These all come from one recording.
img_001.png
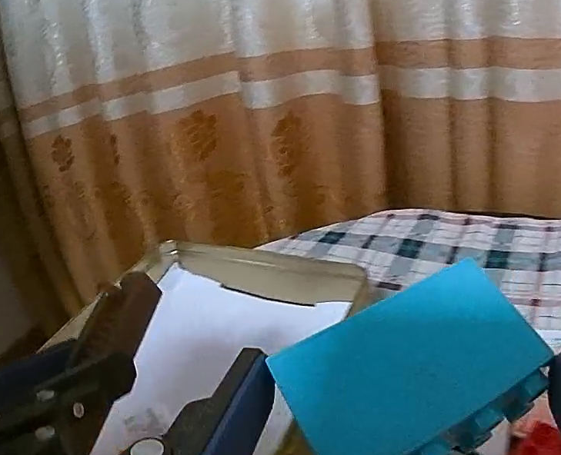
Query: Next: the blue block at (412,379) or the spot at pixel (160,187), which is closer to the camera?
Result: the blue block at (412,379)
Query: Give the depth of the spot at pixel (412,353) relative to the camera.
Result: approximately 107 millimeters
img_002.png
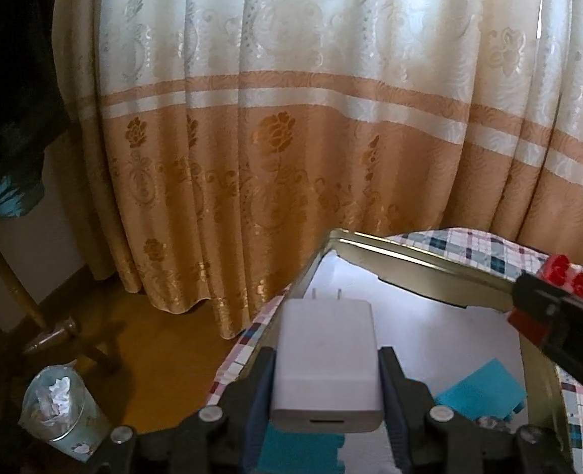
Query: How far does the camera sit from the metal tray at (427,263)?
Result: approximately 251 millimeters
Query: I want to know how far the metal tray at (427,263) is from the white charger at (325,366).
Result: approximately 188 millimeters
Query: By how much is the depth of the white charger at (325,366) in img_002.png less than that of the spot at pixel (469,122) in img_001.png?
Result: 368 millimeters
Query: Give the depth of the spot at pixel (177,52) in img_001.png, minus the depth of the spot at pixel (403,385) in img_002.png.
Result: 580 millimeters
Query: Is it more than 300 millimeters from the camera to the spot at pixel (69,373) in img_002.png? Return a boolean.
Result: true
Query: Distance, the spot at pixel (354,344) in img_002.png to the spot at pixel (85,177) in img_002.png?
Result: approximately 1061 millimeters
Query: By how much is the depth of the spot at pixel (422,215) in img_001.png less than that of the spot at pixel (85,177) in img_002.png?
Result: 382 millimeters
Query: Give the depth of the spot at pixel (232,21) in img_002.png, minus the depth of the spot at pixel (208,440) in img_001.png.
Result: 383 millimeters
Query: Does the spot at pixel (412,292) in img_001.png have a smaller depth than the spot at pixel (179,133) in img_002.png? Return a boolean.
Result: true
